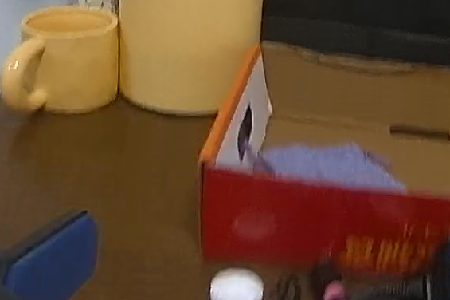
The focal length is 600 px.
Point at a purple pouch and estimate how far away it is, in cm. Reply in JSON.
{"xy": [331, 163], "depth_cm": 47.0}
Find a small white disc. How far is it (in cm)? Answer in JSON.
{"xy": [236, 290], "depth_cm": 31.8}
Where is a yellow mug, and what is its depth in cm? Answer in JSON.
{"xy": [64, 61], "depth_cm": 51.3}
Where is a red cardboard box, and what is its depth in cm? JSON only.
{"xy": [443, 221], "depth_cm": 32.8}
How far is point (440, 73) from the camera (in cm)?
53.5
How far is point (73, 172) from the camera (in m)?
0.44
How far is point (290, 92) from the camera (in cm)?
55.6
